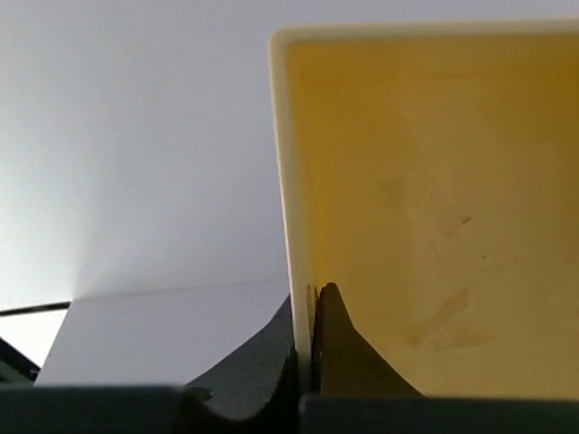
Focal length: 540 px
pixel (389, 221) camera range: 6.5 inches
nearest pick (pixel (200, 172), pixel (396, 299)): Pixel (396, 299)
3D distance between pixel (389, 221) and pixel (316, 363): 3.3 inches
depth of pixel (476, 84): 6.1 inches
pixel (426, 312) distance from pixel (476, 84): 2.8 inches
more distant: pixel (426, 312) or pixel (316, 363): Pixel (426, 312)
